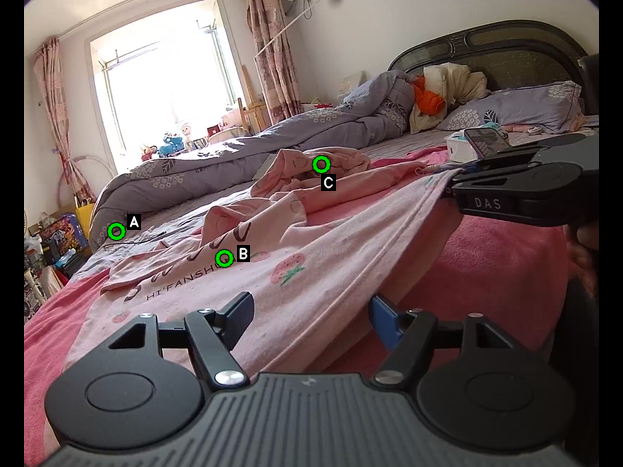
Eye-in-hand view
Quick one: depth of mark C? around 59.9 centimetres
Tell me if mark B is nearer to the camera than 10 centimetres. no
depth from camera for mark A around 91.7 centimetres
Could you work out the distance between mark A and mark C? around 90.4 centimetres
